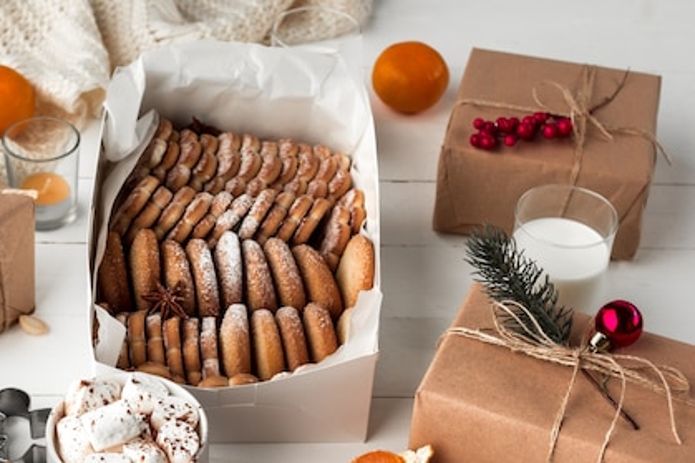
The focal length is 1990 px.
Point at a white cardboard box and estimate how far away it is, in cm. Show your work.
Pixel: (266, 115)
Edge pixels: (213, 42), (312, 440)
Size in pixels = sqrt((312 - 213)^2 + (440 - 42)^2) = 410 px
Actual size ≈ 28.1 cm
Depth = focal length * actual size / size in pixels = 1990 * 28.1 / 410 = 136.4 cm
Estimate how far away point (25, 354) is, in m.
1.278
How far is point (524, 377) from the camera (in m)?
1.130
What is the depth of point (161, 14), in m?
1.509
